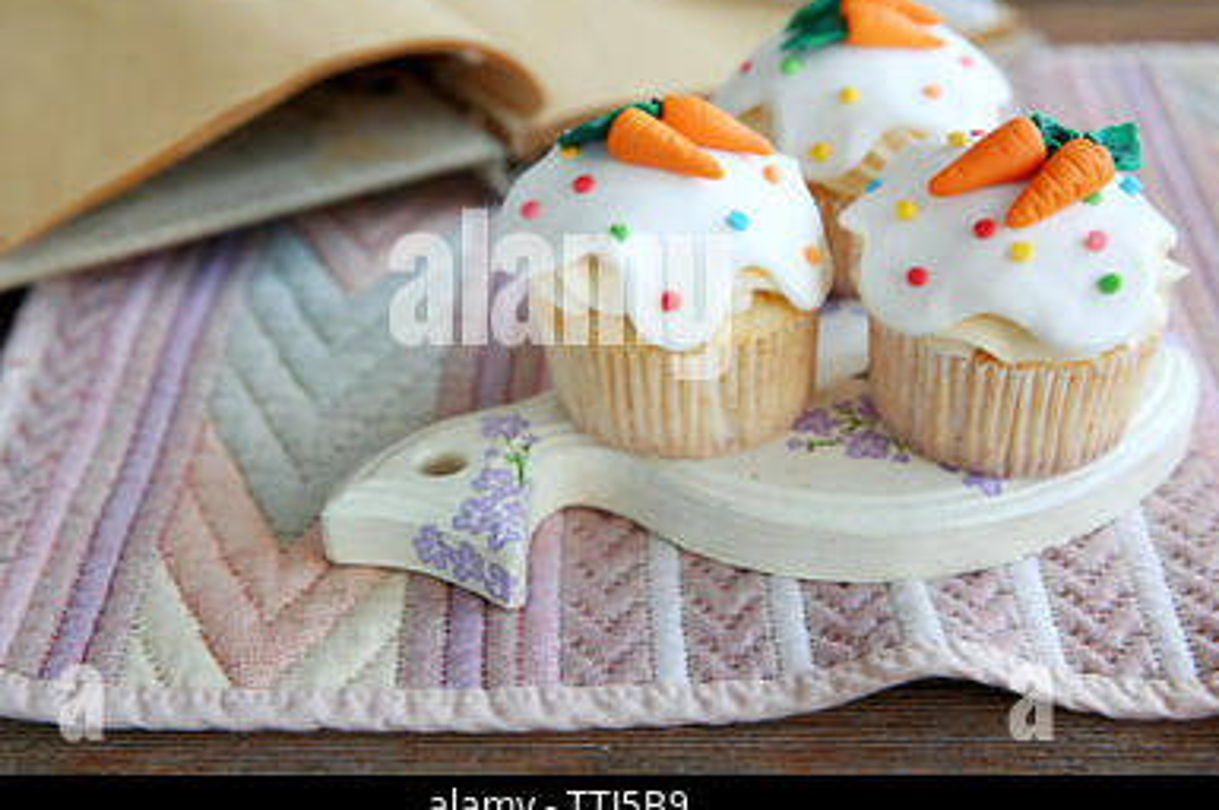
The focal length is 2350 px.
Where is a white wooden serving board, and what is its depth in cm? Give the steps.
Position in the image: (739, 495)
Edges: (327, 507), (1182, 457)
Span in pixels = sqrt((1182 - 327)**2 + (507 - 457)**2) = 856 px
True span ~ 18.9 cm
Distance = focal length * true span / span in pixels = 2350 * 18.9 / 856 = 51.9 cm
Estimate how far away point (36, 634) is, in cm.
51.2
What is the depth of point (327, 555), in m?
0.526
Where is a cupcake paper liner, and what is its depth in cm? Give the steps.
Position in the image: (1005, 403)
Edges: (875, 397), (1131, 412)
Span in pixels = sqrt((1131 - 875)**2 + (412 - 397)**2) = 256 px
True span ~ 5.5 cm
Distance = focal length * true span / span in pixels = 2350 * 5.5 / 256 = 50.5 cm
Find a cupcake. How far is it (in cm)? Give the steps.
Position in the image: (672, 280)
Edges: (612, 112), (732, 450)
Span in pixels = sqrt((732 - 612)**2 + (450 - 112)**2) = 359 px
True span ~ 7.8 cm
Distance = focal length * true span / span in pixels = 2350 * 7.8 / 359 = 51.1 cm
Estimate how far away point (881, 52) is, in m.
0.548
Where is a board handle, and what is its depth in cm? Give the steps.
Position in the image: (457, 498)
Edges: (327, 555), (587, 441)
Span in pixels = sqrt((587 - 327)**2 + (555 - 441)**2) = 284 px
True span ~ 6.3 cm
Distance = focal length * true span / span in pixels = 2350 * 6.3 / 284 = 52.1 cm
